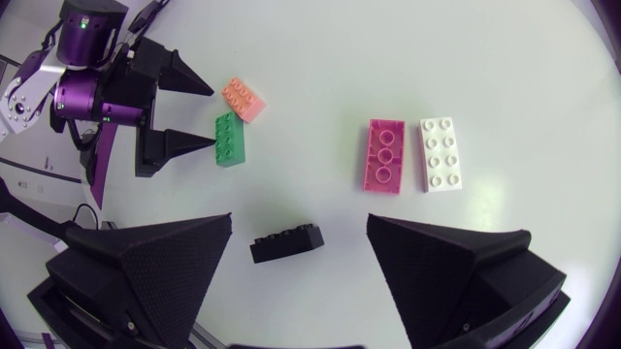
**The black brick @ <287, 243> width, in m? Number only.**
0.023

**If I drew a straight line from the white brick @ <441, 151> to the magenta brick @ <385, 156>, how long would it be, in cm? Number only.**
4.9

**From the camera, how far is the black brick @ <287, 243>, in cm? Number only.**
18.3

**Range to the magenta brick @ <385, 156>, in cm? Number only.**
18.1

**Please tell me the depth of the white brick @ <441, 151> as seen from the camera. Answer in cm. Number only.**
15.7

